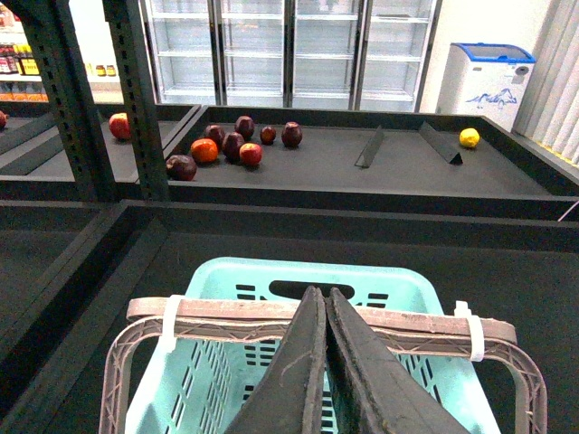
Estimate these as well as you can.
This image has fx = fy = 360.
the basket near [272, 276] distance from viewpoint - 451mm.
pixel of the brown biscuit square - Brown biscuit square not found.
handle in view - Yes.
